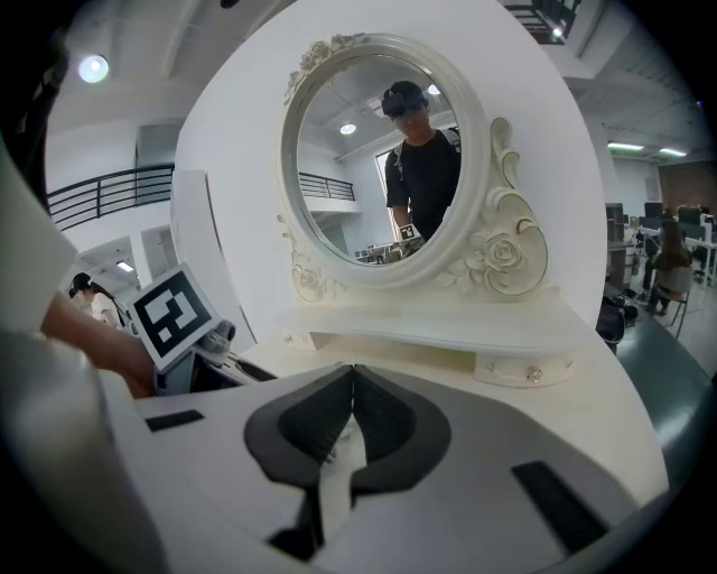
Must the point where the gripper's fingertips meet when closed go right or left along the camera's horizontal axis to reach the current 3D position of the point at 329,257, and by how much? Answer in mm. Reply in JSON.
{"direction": "left", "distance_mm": 70}

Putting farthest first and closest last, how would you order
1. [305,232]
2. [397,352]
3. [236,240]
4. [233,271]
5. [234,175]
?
[233,271] → [236,240] → [234,175] → [305,232] → [397,352]

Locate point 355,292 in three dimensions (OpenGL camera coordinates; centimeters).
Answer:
(-0.8, -2.2, -45.2)

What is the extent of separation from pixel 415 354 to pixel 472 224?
11.25 inches

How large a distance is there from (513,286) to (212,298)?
1423mm

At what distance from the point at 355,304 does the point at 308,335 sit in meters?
0.155

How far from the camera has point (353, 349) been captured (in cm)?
43.0

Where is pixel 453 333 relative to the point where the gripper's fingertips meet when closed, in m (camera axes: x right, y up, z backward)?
(0.155, -0.025, -0.134)

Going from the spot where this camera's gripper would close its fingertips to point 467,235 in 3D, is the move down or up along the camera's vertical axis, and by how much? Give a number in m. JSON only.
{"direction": "up", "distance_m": 0.138}

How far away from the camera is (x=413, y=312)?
1.147ft

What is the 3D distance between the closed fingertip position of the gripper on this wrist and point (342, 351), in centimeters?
34.9

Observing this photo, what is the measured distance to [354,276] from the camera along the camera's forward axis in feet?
1.386

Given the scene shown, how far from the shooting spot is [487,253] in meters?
0.255

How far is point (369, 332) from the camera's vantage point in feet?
1.054

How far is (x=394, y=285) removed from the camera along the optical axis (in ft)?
1.218

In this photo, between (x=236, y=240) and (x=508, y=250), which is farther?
(x=236, y=240)

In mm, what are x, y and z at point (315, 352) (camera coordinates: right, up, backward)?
(-122, -194, -449)

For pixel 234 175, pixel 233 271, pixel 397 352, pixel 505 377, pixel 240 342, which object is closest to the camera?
pixel 505 377

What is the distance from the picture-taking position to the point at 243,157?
0.537m

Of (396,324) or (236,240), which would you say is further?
(236,240)

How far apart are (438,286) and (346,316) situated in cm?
22.6

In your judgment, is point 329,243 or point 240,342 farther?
point 240,342

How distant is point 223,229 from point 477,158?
1216 mm

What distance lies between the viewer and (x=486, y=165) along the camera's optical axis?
20.3cm

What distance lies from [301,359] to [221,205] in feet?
3.301

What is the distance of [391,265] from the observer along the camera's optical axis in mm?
369

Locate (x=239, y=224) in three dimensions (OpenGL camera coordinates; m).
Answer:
(-0.582, 0.287, -0.701)
